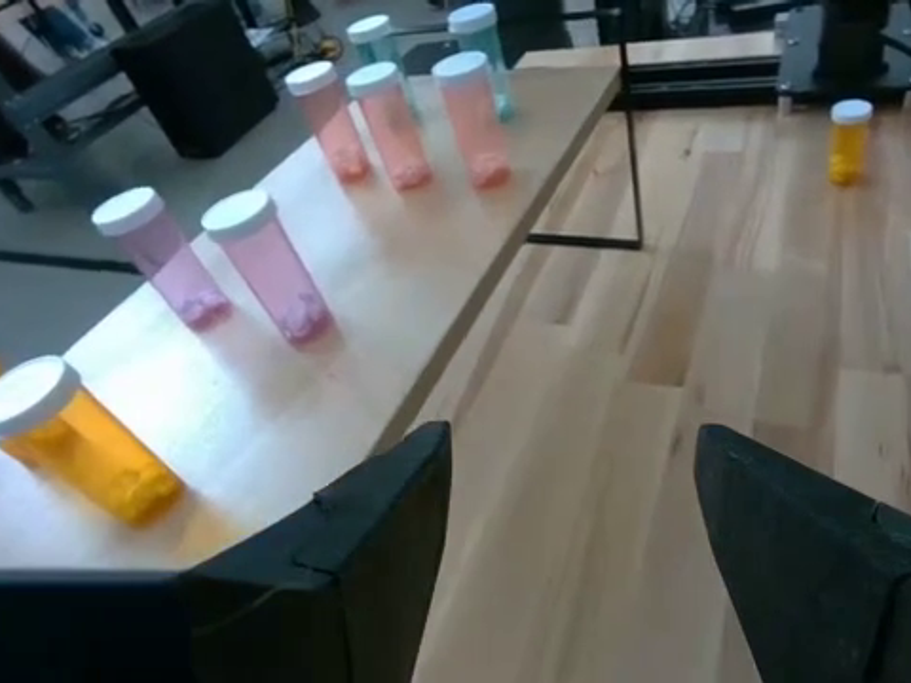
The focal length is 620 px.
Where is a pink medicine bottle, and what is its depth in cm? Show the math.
Position in the image: (376, 86)
Edges: (368, 65), (411, 189)
Apparent span = sqrt((411 - 368)^2 + (189 - 65)^2) = 131 px
True span: about 6.4 cm
Distance = focal length * true span / apparent span = 620 * 6.4 / 131 = 30.3 cm
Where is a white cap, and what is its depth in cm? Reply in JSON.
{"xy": [25, 397], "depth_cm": 17.4}
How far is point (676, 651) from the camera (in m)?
0.282
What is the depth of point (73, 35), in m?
2.830
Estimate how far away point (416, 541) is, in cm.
8.1
